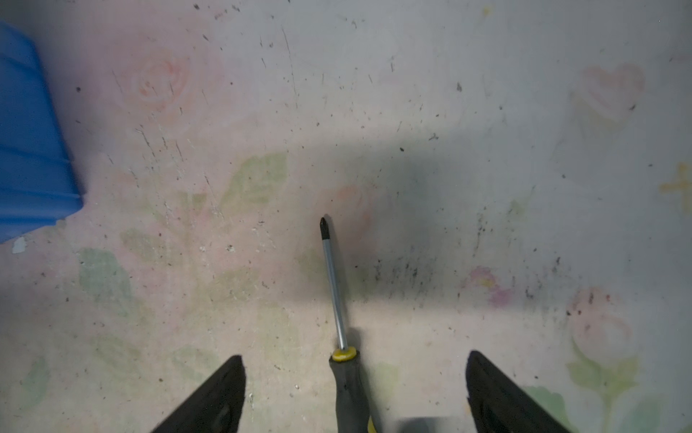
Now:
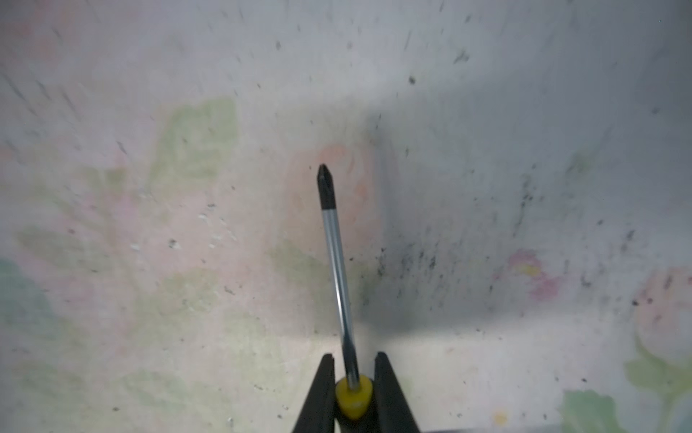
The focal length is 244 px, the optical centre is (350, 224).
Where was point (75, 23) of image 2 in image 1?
[194, 105]
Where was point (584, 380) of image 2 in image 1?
[536, 377]
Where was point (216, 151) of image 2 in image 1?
[269, 185]
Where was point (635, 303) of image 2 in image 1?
[568, 314]
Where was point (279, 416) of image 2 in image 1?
[291, 394]
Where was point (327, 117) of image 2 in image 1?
[345, 168]
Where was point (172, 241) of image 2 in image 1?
[229, 246]
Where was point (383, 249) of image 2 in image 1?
[379, 260]
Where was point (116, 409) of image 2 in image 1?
[161, 380]
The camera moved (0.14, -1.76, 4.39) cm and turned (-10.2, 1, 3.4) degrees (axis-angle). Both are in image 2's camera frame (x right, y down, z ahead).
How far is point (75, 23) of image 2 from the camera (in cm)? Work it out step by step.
Match in image 1: (194, 105)
Lens distortion: small, but non-square pixels can throw off triangulation
Estimated depth ≈ 10.0 cm
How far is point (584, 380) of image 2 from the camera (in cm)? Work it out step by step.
Match in image 1: (536, 377)
Lens distortion: small, but non-square pixels can throw off triangulation
Estimated depth ≈ 11.5 cm
